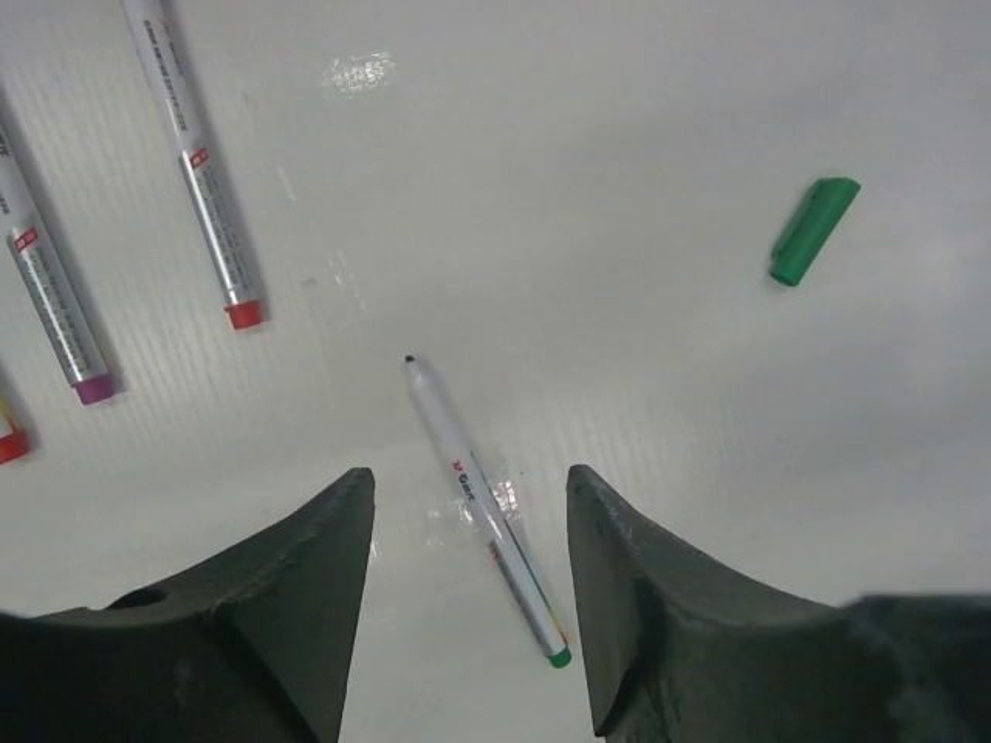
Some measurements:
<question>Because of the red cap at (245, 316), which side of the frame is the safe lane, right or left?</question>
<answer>right</answer>
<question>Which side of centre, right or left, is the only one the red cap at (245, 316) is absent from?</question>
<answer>right</answer>
